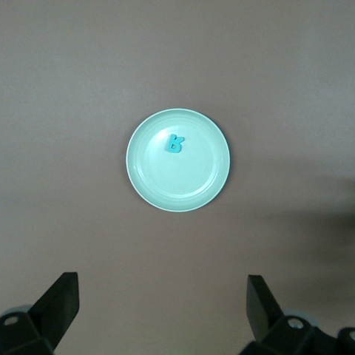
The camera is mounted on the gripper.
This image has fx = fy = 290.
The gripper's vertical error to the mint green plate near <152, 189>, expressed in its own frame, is 0.8 cm up.
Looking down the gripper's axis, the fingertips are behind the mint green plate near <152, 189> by 41.6 cm.
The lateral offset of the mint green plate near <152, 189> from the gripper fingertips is 4.8 cm to the left.
